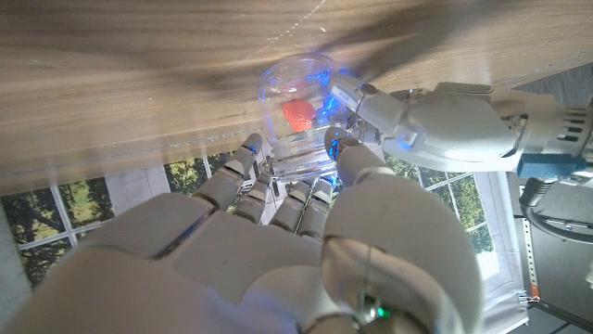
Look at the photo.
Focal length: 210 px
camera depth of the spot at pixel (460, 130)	15.6 cm.
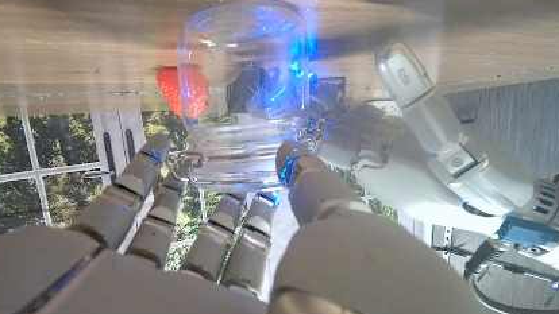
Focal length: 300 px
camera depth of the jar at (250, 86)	13.5 cm.
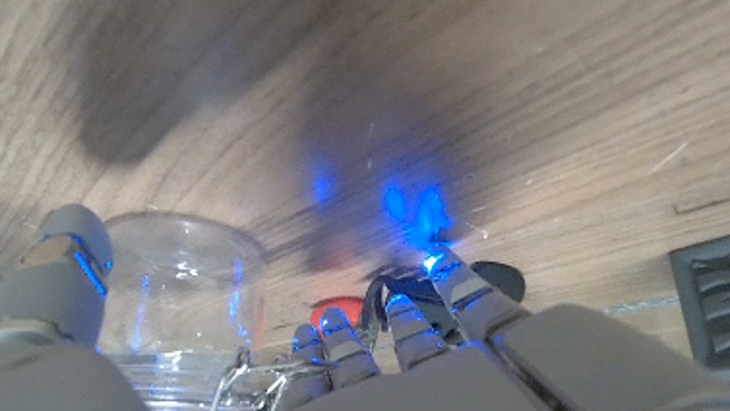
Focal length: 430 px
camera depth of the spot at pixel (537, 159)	14.7 cm.
